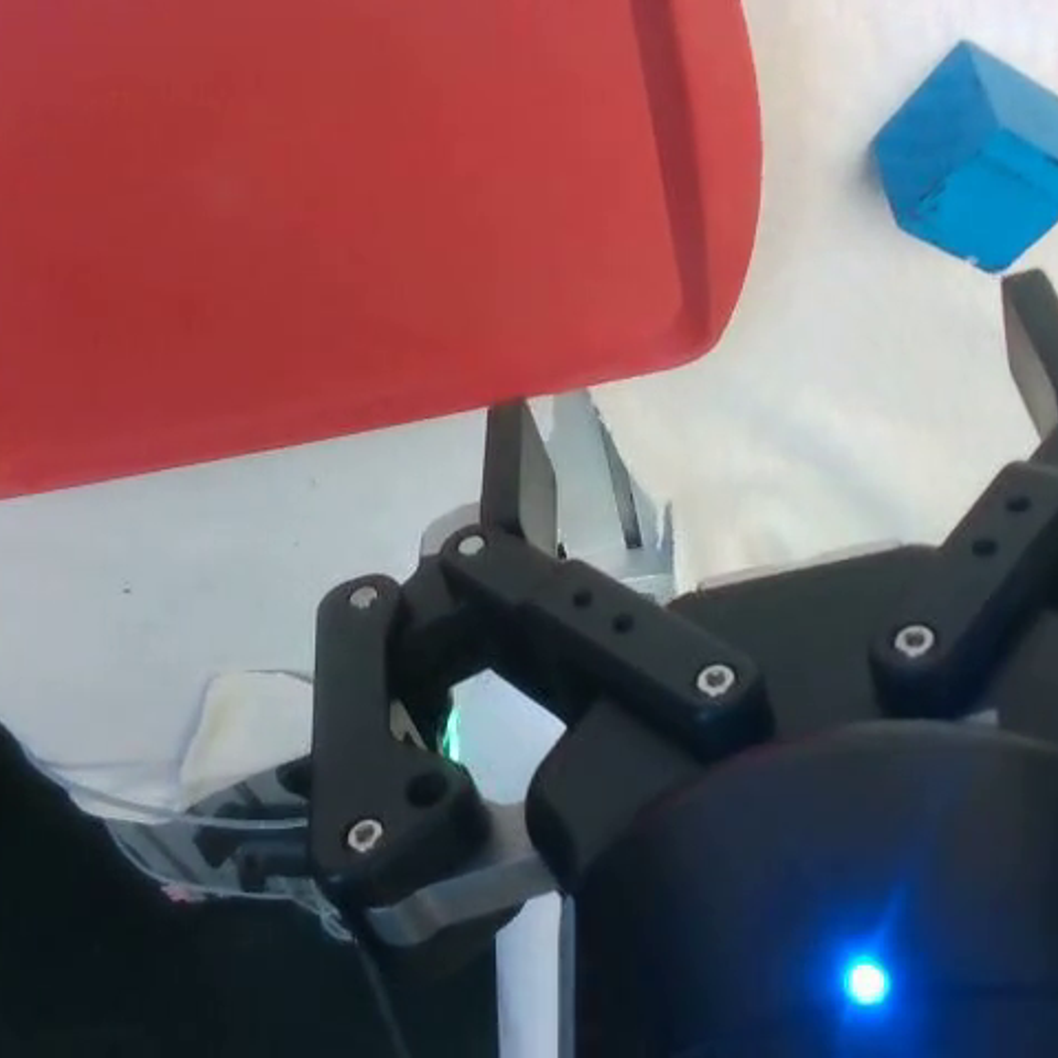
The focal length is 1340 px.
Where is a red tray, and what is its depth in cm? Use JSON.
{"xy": [173, 232], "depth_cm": 51.1}
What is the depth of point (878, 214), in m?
0.527
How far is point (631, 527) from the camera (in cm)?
67.7
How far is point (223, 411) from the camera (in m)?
0.586
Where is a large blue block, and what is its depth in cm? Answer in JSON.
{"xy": [979, 159], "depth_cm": 44.9}
